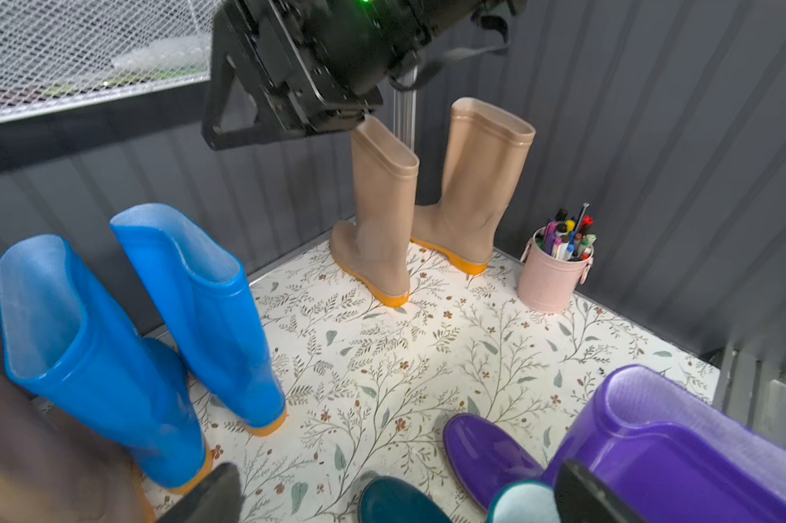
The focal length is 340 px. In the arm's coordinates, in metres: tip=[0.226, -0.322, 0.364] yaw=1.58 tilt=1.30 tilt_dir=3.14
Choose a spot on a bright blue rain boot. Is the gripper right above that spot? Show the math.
Bright blue rain boot: at (194, 277)
Where the gripper would land: below the image
Offset right in the image ≈ -0.160 m
Offset up in the image ≈ 0.170 m
Image right, in the arm's axes = (cos(yaw), sin(yaw)) = (cos(1.58), sin(1.58)) = (-0.009, 1.000)
Image up, in the arm's axes = (-sin(yaw), cos(yaw)) = (-1.000, -0.009)
Move = offset right * image right + offset up * image up = -0.160 * (-0.009, 1.000) + 0.170 * (-1.000, -0.009) = (-0.169, -0.162) m
Target = tip + move = (0.226, -0.322) + (-0.169, -0.162) = (0.057, -0.484) m
Length of the move = sqrt((-0.169)^2 + (-0.162)^2) = 0.234 m
Lined up (within 0.02 m)? 0.234 >= 0.02, so no
